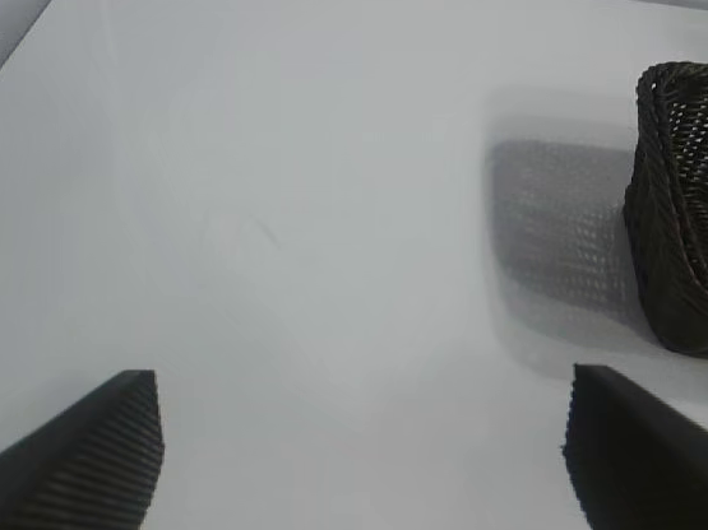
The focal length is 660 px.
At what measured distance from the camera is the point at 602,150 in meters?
0.511

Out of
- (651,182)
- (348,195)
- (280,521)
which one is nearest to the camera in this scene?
(280,521)

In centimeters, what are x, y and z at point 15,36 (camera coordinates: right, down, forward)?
(-28.5, -19.4, 56.8)

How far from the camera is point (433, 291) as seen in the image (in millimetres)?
422

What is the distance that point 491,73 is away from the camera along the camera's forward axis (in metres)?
0.557

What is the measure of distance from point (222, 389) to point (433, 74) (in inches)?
12.71

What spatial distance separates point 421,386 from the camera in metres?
0.381

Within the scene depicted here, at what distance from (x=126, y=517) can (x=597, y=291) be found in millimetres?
381

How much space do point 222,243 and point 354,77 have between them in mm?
198

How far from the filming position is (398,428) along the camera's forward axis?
36.5 cm

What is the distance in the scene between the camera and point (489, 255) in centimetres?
44.4

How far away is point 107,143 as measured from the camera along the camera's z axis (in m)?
0.478

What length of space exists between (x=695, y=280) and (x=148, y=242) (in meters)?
0.326

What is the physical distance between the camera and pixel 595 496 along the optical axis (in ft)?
0.372

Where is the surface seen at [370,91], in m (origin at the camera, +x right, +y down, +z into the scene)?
(0.013, -0.141, 0.533)

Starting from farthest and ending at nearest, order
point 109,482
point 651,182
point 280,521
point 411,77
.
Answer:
point 411,77, point 651,182, point 280,521, point 109,482

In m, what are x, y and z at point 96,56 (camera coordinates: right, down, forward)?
(-0.205, -0.167, 0.533)

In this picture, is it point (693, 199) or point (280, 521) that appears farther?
point (693, 199)

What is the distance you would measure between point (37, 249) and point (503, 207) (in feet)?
1.015

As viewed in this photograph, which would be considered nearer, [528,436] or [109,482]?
[109,482]

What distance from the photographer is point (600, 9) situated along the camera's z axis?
24.64 inches

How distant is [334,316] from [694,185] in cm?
29.0
